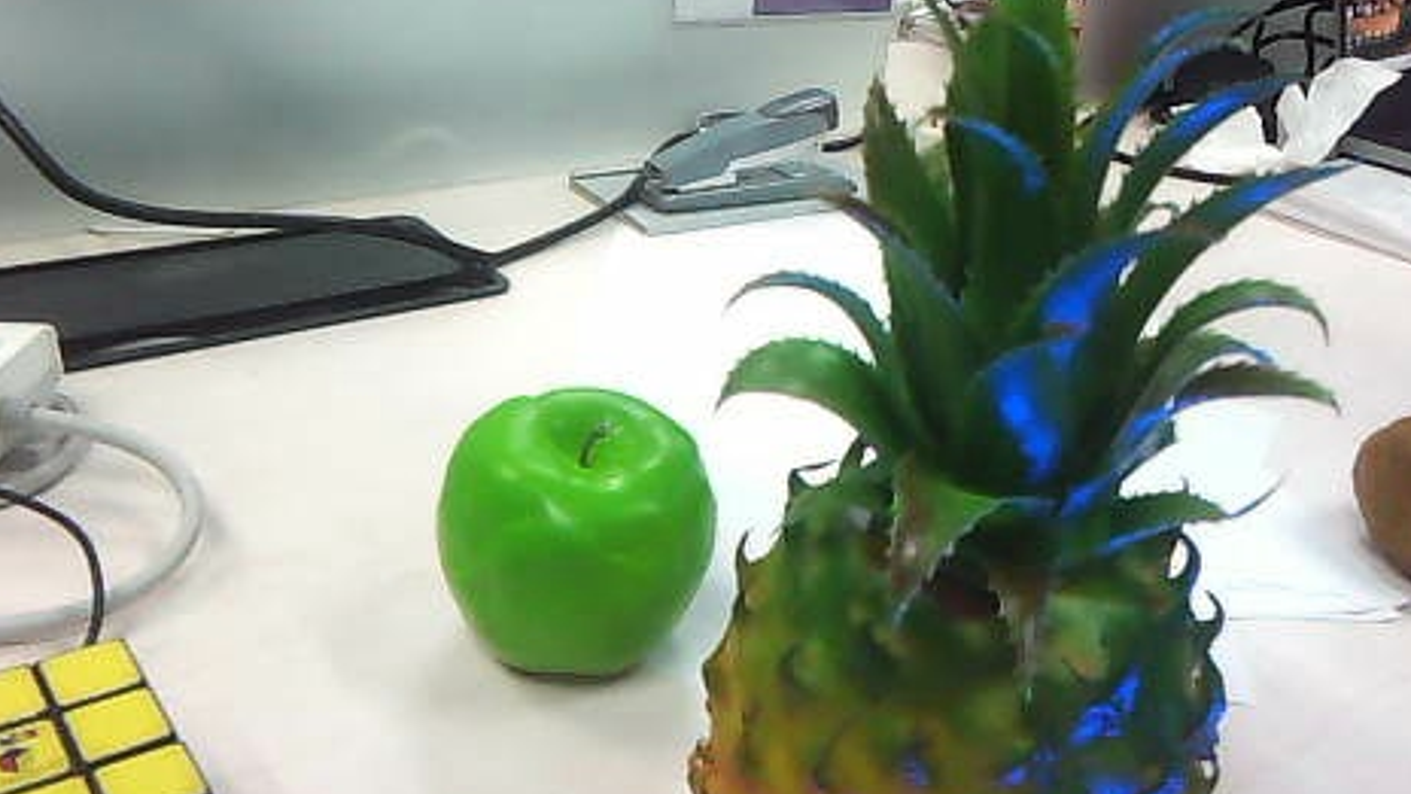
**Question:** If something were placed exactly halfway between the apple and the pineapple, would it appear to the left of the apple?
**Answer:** no

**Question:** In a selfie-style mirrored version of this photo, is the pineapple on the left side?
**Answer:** yes

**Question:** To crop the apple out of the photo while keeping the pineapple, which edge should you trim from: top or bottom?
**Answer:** top

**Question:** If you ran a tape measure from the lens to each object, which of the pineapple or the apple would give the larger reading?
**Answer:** the apple

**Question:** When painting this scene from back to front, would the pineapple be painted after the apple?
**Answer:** yes

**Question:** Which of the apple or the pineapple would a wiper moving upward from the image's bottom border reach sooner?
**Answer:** the pineapple

